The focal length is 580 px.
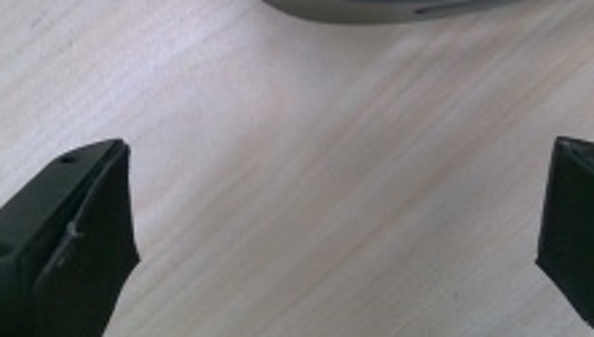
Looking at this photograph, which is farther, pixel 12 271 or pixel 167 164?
pixel 167 164

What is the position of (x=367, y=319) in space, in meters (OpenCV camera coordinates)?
(0.021, 0.045, 0.177)

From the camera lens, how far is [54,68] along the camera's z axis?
16.4 cm

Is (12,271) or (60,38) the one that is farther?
(60,38)

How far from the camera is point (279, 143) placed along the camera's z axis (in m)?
0.17

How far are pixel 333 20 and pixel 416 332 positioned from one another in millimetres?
96

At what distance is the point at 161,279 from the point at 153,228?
0.050 ft

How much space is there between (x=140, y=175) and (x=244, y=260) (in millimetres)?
40

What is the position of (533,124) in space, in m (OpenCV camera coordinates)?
(0.070, -0.013, 0.173)

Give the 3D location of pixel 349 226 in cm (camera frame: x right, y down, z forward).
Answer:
(1.5, 1.7, 17.4)

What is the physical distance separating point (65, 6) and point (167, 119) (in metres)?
0.04

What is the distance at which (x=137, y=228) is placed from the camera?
170 mm

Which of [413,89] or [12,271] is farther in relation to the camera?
[413,89]

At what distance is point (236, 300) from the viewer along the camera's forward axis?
17.4 cm

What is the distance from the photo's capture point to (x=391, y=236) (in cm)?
17.5

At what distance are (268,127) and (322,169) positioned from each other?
20 millimetres

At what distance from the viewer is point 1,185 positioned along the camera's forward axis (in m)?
0.17

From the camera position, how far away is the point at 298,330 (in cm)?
17.6

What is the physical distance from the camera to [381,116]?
171 millimetres

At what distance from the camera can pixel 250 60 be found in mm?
167

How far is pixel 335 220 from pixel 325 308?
0.03m
